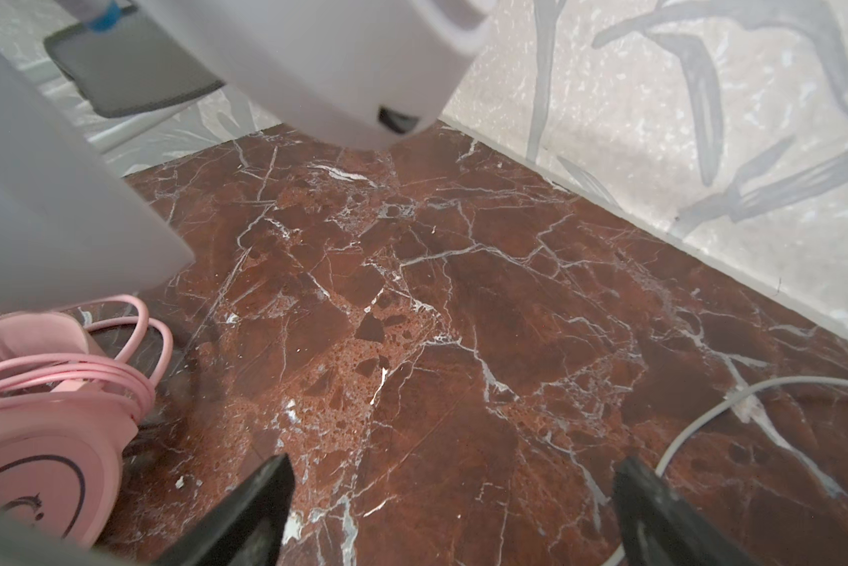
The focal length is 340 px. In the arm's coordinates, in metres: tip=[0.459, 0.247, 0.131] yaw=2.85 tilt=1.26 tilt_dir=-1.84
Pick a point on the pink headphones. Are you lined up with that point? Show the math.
Pink headphones: at (65, 399)
Where the gripper would land, going straight down: (458, 552)
Gap right in the picture ≈ -0.204 m
Gap up in the picture ≈ 0.055 m
Picture right, in the arm's axes = (cos(yaw), sin(yaw)) = (cos(2.85), sin(2.85)) = (-0.958, 0.287)
Picture up, in the arm's axes = (-sin(yaw), cos(yaw)) = (-0.287, -0.958)
Move = gap right × picture right + gap up × picture up = -0.204 × (-0.958, 0.287) + 0.055 × (-0.287, -0.958) = (0.180, -0.111) m
Goal = tip + move = (0.459, 0.247) + (0.180, -0.111) = (0.639, 0.136) m
Length of the move = √(0.180² + (-0.111)²) = 0.211 m
Lined up (within 0.02 m)? 0.211 ≥ 0.02, so no
